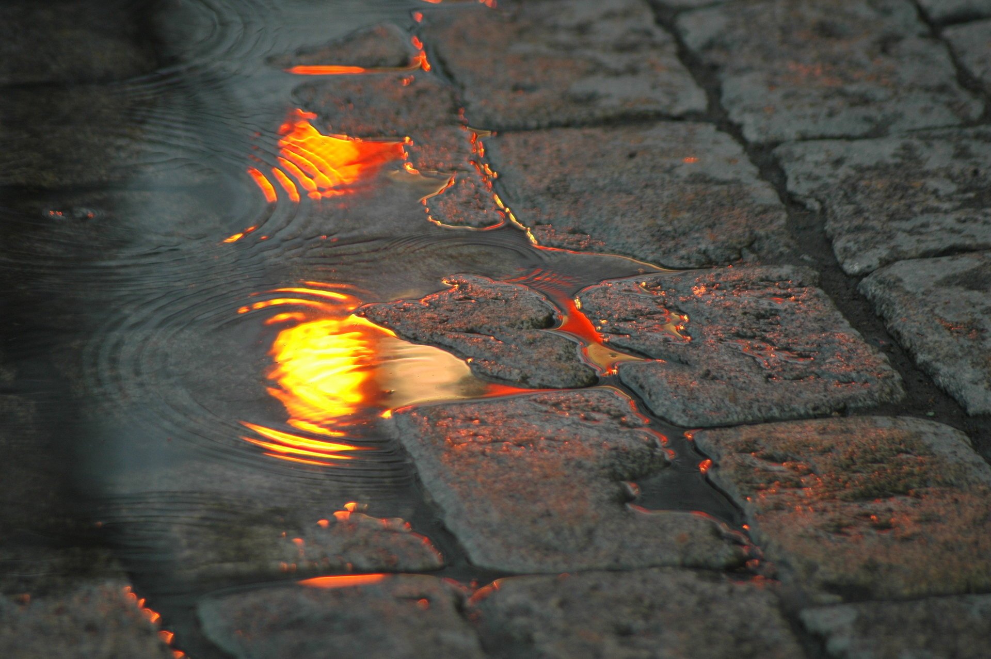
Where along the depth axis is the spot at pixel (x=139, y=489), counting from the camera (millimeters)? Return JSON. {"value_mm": 604}
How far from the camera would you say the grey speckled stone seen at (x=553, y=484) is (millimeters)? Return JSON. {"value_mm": 604}
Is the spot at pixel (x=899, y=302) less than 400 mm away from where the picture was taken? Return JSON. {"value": false}
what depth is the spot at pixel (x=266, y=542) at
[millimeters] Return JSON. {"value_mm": 580}
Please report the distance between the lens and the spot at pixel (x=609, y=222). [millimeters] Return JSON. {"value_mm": 806}
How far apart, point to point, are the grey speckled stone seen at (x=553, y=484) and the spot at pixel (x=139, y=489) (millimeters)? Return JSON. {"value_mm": 187}
